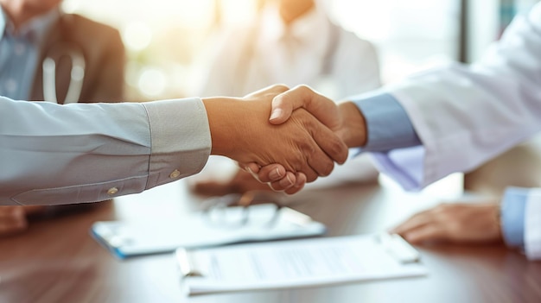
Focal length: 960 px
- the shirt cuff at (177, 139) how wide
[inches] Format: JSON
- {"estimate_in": 3.7}
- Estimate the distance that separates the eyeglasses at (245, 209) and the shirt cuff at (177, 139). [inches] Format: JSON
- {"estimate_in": 12.1}
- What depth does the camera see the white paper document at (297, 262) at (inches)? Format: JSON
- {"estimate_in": 45.0}
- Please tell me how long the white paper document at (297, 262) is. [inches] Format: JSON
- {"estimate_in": 11.1}
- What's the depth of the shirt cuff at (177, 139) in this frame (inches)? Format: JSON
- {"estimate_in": 42.7}
